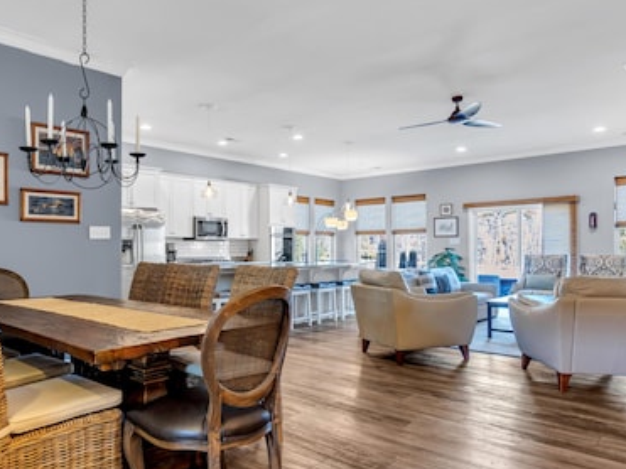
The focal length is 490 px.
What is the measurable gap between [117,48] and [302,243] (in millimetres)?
6526

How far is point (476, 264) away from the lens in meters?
9.44

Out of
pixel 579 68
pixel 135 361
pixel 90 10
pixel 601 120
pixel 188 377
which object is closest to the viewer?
pixel 135 361

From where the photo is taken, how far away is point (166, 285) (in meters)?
3.13

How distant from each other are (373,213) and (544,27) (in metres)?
6.95

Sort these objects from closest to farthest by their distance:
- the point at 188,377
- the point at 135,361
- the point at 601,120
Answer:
the point at 135,361 < the point at 188,377 < the point at 601,120

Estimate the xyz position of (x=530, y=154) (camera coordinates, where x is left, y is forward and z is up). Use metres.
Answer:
(-3.66, 8.87, 1.36)

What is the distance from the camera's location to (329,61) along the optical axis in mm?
4582

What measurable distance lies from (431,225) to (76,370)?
27.2 ft

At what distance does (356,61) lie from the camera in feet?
15.1

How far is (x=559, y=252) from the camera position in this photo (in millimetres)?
8535

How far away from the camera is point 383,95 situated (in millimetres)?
5596

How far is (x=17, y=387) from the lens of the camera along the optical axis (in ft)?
6.64

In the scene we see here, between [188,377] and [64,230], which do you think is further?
[64,230]

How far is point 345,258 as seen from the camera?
36.9 ft

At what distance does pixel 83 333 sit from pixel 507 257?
8419mm

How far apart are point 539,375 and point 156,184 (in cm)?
556

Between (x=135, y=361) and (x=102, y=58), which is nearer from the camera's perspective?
(x=135, y=361)

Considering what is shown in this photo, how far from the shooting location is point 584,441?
115 inches

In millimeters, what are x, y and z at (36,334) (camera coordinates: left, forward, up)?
(1152, 1917, -418)

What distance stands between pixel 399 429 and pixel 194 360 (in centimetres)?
135

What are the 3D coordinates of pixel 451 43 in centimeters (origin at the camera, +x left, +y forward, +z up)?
(-112, 426, 159)

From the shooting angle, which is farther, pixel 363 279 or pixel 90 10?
pixel 363 279
